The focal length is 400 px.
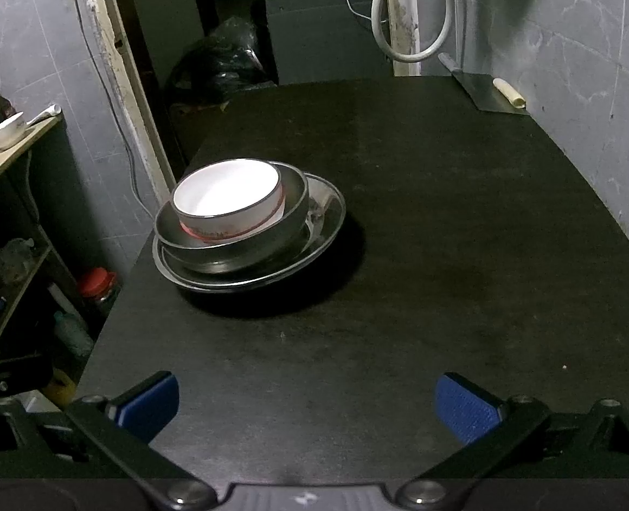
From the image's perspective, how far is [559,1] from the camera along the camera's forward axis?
0.343 metres

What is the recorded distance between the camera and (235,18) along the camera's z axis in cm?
171.0

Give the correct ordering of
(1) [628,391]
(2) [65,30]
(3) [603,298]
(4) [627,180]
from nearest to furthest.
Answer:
(1) [628,391]
(3) [603,298]
(4) [627,180]
(2) [65,30]

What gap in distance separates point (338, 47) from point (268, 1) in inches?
10.79

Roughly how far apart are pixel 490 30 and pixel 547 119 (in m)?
0.258

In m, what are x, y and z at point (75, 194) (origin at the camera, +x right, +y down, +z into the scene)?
(-0.760, -0.203, 1.115)

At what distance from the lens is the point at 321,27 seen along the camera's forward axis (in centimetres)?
113.4

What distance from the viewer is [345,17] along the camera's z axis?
43.53 inches

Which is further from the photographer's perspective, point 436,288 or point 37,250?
point 37,250

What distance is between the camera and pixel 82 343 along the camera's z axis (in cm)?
119.2

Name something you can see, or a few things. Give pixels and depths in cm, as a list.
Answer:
- small white bowl (5, 131): 78.3 cm

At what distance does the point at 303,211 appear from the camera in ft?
0.966

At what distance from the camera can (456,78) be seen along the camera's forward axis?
0.631 metres

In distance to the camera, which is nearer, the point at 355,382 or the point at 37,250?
the point at 355,382

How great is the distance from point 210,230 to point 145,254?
0.127 metres

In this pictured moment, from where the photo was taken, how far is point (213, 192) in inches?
11.82

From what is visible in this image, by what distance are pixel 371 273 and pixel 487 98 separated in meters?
0.417

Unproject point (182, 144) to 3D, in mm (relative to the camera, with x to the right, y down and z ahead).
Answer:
(-655, -558, 1884)
